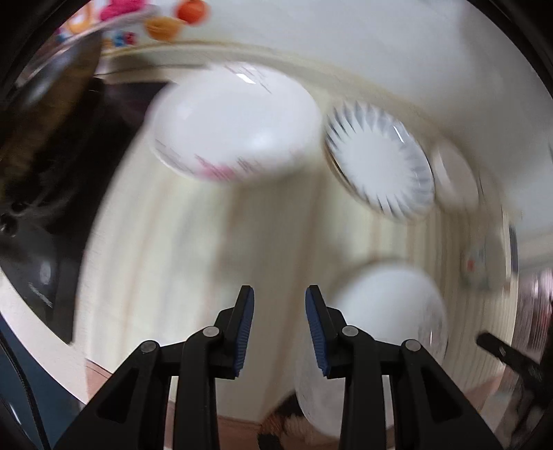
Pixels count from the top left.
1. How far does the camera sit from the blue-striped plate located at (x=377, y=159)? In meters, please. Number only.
0.332
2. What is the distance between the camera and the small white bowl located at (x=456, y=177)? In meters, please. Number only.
0.314
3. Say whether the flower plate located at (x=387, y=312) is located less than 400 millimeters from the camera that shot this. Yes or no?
yes
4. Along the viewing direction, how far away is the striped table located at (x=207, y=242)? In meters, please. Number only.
0.252
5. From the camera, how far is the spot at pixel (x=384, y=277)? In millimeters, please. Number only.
257
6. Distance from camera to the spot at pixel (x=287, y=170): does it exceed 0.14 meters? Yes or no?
yes
